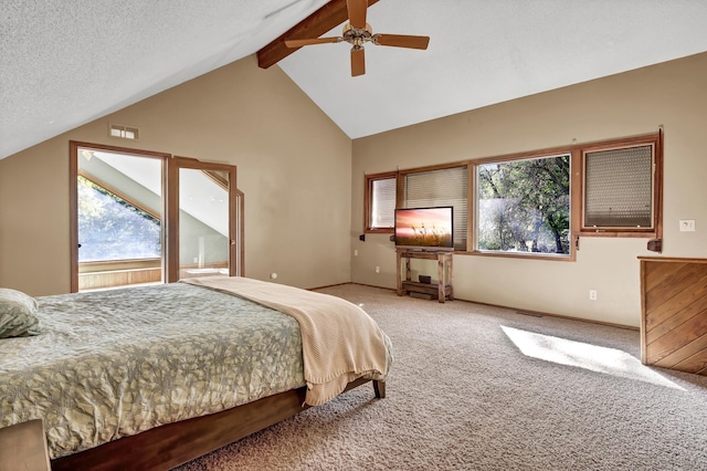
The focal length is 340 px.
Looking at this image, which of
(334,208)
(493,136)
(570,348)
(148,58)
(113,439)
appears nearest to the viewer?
(113,439)

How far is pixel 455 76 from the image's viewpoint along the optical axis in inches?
186

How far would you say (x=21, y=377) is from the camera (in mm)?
1150

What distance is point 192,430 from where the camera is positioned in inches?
59.2

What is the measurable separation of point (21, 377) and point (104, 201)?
5937 mm

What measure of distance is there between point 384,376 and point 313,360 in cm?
59

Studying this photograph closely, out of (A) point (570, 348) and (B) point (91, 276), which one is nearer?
(A) point (570, 348)

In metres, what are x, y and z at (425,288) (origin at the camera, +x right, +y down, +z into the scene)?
(1.13, 0.82, 5.38)

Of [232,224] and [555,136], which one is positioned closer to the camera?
[555,136]

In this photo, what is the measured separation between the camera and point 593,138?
413 cm

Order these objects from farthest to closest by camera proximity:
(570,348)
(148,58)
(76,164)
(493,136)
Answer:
(493,136) > (76,164) > (570,348) > (148,58)

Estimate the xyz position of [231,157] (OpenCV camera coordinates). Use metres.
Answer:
(-1.86, -1.19, 5.24)

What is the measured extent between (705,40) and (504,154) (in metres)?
2.14

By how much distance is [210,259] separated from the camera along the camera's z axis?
5.09 metres

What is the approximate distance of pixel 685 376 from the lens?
263 cm

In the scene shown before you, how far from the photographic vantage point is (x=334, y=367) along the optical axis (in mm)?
1911

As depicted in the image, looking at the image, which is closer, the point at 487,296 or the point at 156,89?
the point at 156,89

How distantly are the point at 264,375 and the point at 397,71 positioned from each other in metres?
4.65

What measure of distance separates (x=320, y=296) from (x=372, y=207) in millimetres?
4491

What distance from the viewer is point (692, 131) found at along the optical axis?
11.6 feet

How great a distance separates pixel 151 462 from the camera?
4.59 ft

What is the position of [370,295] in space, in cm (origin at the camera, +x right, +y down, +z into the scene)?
(28, 99, 566)

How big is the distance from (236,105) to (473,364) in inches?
189
